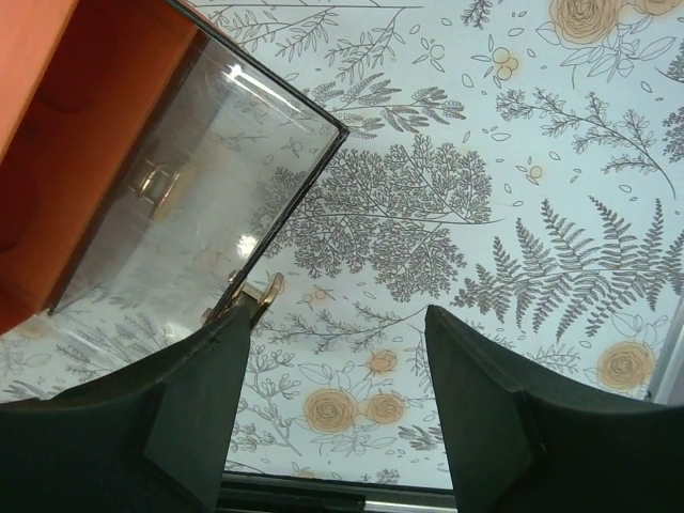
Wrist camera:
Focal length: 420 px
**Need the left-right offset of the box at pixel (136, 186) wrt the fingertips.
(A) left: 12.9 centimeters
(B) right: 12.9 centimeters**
A

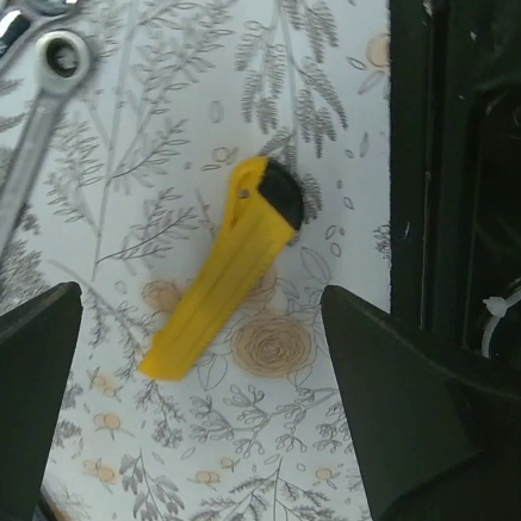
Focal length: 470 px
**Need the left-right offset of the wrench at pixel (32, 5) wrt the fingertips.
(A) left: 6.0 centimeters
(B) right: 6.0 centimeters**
A

